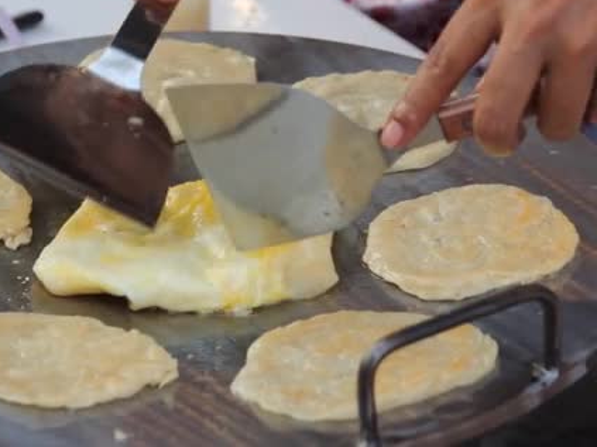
What's the camera depth reading for the metal spatula at (288, 157)? Use metres. -> 1.119
I need the actual distance from the metal spatula at (288, 157) to the white dough piece at (181, 260), not the on-screen one. Use metres. -> 0.095
Before I go further, how long is the white dough piece at (181, 260)? Use metres. -> 0.181
